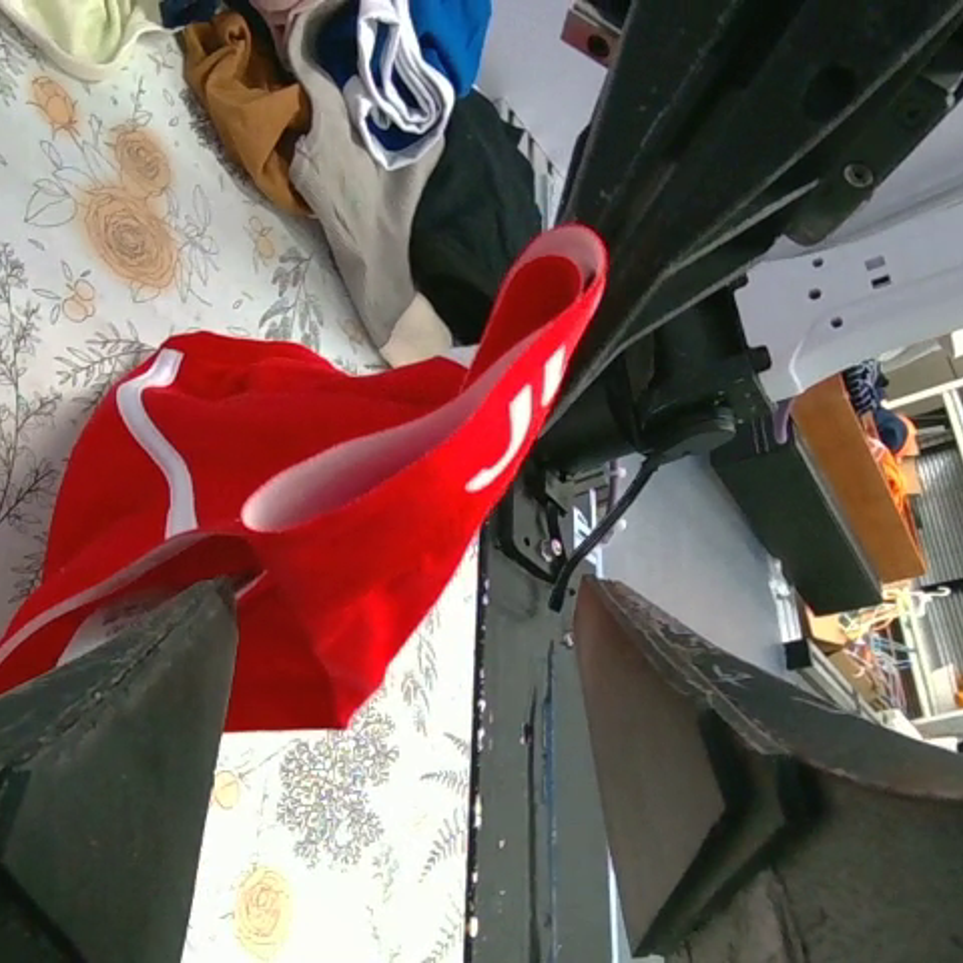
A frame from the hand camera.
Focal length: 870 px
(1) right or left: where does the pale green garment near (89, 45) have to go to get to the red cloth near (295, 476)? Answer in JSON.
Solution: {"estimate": "right"}
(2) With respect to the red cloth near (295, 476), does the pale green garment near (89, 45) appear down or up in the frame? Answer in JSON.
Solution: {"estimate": "up"}
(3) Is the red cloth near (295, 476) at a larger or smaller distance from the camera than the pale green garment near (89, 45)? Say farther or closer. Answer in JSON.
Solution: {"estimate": "closer"}
